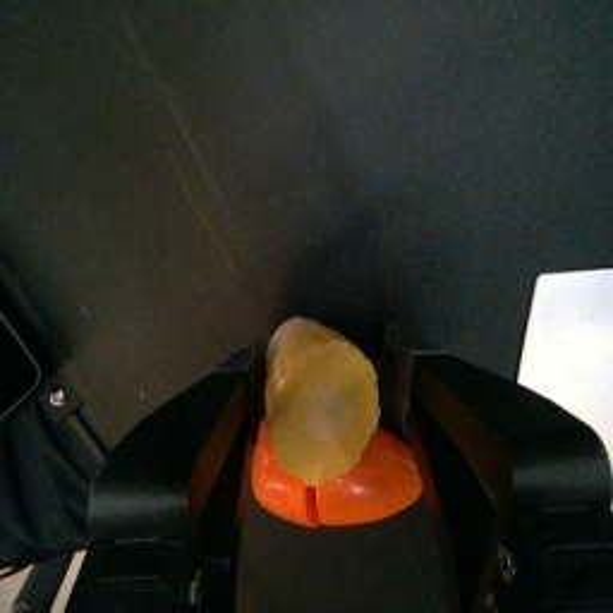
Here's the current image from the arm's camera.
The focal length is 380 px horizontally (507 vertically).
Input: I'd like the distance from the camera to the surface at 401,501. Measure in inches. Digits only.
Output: 5.8
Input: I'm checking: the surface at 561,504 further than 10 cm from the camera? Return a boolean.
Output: False
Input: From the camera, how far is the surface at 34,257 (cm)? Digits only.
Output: 14.4
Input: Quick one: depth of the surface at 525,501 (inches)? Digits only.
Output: 2.5
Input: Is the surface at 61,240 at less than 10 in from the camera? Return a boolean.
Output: True
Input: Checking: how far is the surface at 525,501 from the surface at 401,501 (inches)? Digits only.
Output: 3.6
